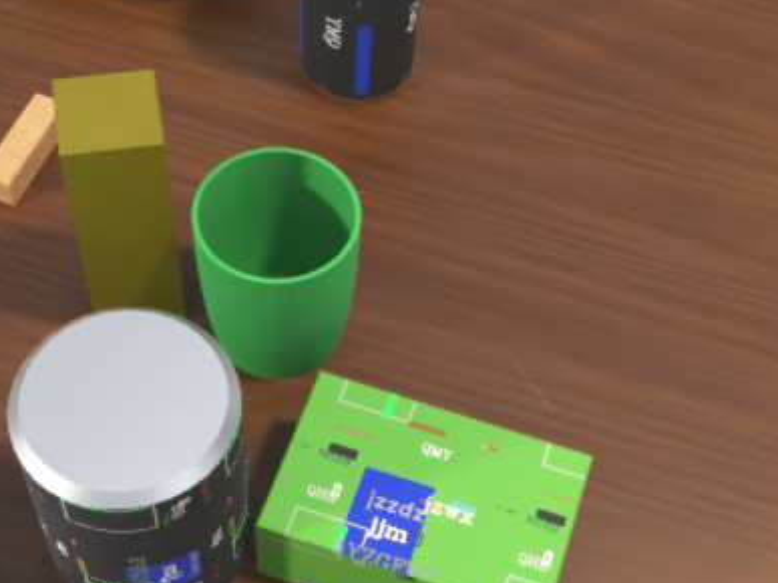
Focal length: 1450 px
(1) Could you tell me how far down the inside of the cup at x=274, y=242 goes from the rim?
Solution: 7.6 centimetres
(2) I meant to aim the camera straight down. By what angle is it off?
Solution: 34 deg
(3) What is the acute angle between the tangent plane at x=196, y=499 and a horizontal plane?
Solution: 90 deg
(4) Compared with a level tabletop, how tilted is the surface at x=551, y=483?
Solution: 0 deg
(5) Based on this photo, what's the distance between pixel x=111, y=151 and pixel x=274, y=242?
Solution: 11.2 centimetres
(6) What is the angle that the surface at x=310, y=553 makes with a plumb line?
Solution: 1 deg
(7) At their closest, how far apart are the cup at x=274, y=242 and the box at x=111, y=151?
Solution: 0.7 centimetres
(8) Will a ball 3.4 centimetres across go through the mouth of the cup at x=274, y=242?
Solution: yes
